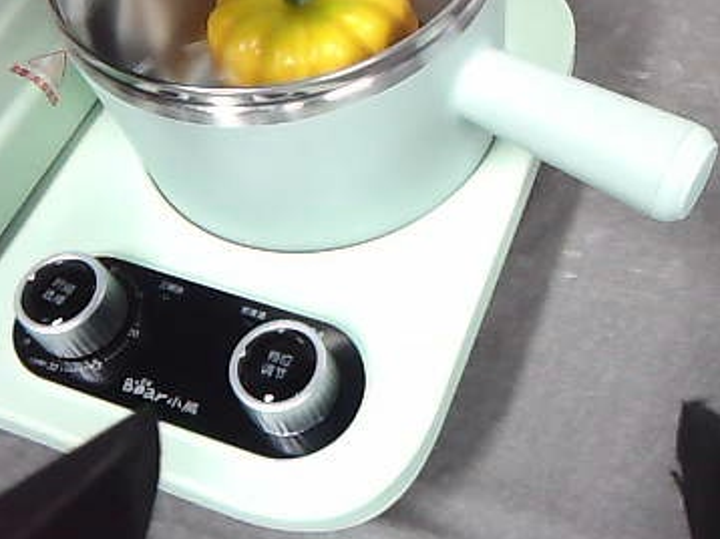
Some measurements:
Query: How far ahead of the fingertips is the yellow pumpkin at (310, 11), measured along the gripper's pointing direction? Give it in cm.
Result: 23.9 centimetres
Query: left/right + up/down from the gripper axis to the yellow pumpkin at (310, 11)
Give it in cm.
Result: 4.0 centimetres left; 2.2 centimetres up
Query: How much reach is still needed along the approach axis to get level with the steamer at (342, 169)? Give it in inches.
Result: 7.1 inches
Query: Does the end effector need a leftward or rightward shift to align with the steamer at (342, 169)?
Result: left
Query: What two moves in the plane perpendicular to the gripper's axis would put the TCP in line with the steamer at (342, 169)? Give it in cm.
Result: 2.5 centimetres left; 2.1 centimetres down
